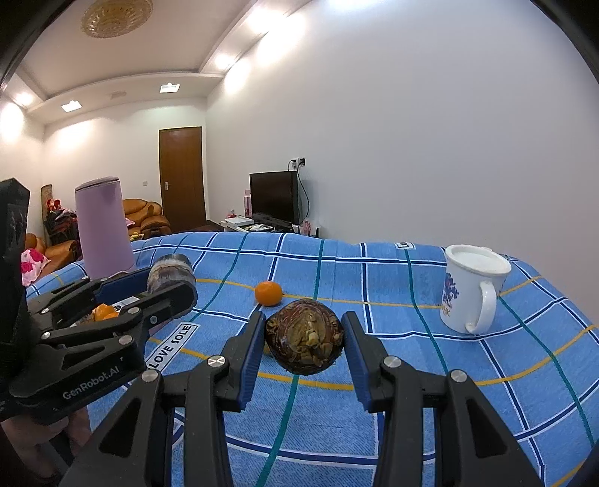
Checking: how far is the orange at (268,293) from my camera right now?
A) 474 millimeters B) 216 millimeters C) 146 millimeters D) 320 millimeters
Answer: D
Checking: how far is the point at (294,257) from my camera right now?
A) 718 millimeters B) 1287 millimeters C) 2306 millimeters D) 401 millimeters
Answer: D
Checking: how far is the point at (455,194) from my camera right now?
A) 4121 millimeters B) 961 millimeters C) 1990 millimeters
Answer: B
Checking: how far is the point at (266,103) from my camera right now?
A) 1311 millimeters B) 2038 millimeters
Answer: B
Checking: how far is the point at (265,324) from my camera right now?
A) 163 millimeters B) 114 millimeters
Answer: B
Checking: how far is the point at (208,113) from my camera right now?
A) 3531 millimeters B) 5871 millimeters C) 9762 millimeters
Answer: A
